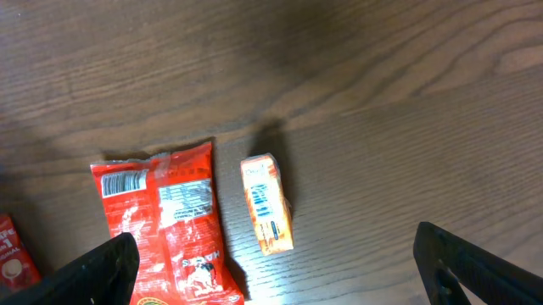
Let me know the length of the packet at (266,202).
[1] 260 mm
[2] 141 mm
[3] 76 mm
Answer: 3
How wide is the packet at (266,202), so I know how far to open the claw?
[1] 8 mm
[2] 5 mm
[3] 15 mm
[4] 28 mm
Answer: 4
How far does the camera sit from the packet at (266,202)?
[1] 208 mm
[2] 109 mm
Answer: 1
Give me the direct distance from the white barcode label at (121,182) to the packet at (266,202).
[1] 64 mm
[2] 128 mm
Answer: 2
